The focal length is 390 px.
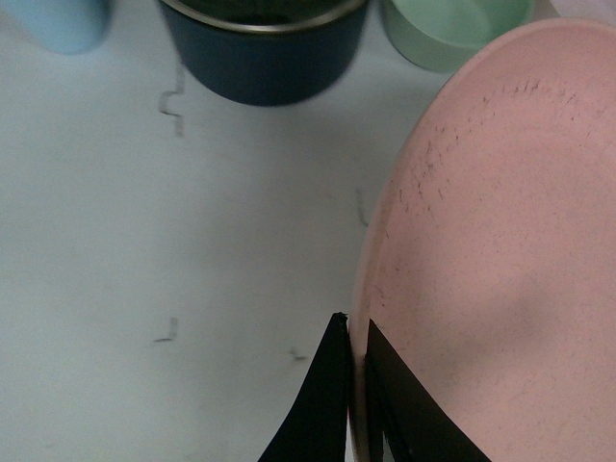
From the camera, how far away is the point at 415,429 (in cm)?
6.4

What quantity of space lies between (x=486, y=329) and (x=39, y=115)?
1.115 feet

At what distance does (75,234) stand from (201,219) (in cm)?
9.0

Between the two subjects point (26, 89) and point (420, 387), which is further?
point (26, 89)

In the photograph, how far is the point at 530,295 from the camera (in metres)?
0.14

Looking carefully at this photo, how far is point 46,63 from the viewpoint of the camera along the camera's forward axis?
307mm

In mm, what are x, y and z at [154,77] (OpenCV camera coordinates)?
(-125, -130, 312)

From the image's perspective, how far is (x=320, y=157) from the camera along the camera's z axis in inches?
11.96

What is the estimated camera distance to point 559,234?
6.06 inches

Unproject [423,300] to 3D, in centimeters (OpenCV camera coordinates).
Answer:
(3.8, 2.1, 12.6)

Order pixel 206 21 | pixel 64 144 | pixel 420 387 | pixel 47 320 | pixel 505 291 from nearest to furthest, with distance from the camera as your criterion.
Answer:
pixel 420 387 → pixel 505 291 → pixel 206 21 → pixel 47 320 → pixel 64 144

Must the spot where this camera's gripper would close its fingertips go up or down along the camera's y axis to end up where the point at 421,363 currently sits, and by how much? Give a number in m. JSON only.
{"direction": "down", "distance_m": 0.020}

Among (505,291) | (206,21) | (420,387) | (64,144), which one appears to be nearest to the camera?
(420,387)

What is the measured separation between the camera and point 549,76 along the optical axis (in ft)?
0.49

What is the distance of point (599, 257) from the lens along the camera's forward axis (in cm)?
16.1

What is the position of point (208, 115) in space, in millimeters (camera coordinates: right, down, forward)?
(-80, -97, 307)

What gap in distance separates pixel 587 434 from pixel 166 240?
258 millimetres

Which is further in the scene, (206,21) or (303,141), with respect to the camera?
(303,141)

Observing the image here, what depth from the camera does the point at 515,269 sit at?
143mm

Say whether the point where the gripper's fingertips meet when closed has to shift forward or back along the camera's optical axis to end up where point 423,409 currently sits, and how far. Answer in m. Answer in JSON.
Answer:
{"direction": "back", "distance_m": 0.034}

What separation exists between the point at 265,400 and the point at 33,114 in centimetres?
27.9

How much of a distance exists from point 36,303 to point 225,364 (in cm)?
13.6

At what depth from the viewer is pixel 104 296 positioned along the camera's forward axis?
0.864ft

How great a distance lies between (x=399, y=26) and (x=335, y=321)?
0.29m

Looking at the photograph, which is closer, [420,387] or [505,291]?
[420,387]

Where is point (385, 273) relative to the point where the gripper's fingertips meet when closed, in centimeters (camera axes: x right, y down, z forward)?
(1.5, -1.0, 1.9)

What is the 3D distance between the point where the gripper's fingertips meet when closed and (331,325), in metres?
0.01
